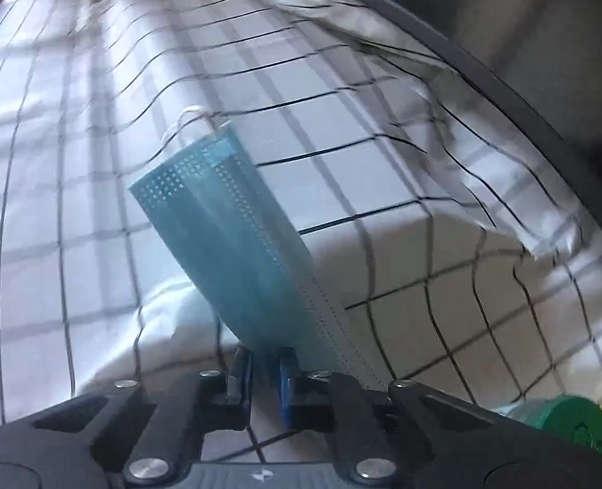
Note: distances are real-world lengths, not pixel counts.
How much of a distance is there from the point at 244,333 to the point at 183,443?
2.14 inches

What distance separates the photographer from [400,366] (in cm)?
18.0

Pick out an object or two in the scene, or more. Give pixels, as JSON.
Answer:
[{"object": "blue mask", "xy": [222, 232]}]

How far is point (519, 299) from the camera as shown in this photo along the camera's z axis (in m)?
0.206

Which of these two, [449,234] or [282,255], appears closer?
[282,255]

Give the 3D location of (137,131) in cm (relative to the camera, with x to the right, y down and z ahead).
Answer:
(-10.4, -7.5, 22.5)

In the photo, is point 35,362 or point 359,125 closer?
point 35,362

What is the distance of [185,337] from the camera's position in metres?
0.141

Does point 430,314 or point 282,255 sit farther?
point 430,314

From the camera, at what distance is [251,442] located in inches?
5.66

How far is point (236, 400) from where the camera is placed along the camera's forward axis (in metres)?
0.084

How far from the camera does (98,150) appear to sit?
23.1 cm

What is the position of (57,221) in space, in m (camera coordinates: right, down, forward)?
(-0.145, -0.016, 0.196)

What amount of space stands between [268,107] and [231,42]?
0.308 ft

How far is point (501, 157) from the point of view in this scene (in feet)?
0.857

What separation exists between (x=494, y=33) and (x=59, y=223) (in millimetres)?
305

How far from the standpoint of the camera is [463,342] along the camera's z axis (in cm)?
19.3

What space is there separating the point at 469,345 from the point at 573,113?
0.508 ft
